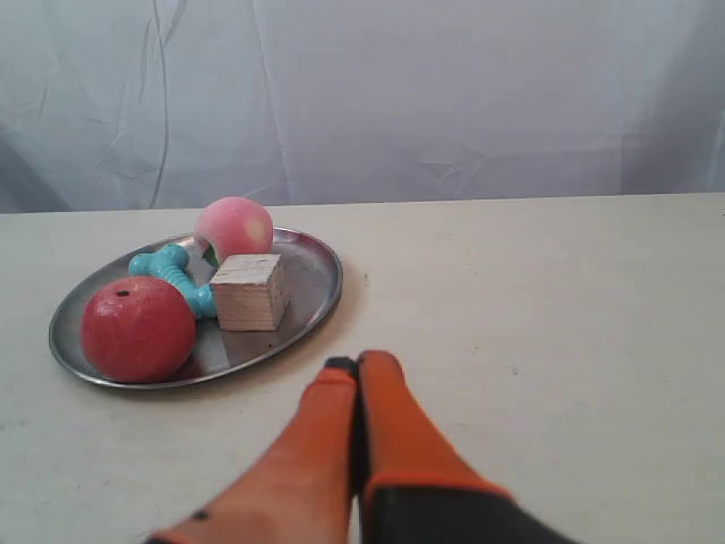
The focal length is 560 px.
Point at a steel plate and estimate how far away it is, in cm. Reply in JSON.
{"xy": [312, 297], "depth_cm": 53.1}
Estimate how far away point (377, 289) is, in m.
0.536
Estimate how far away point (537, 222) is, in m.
0.629
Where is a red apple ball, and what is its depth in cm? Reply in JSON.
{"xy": [137, 329], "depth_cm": 41.3}
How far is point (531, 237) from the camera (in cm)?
60.1
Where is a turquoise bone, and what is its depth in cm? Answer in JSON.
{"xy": [171, 271], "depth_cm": 55.3}
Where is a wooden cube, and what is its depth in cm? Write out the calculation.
Location: (247, 290)
Edge pixels: (248, 254), (248, 331)
Span in the image = 331 - 254 = 77 px
True span ≈ 7.0 cm
Distance from the camera = focal length · true span / span in the image = 560 · 7.0 / 77 = 50.9 cm
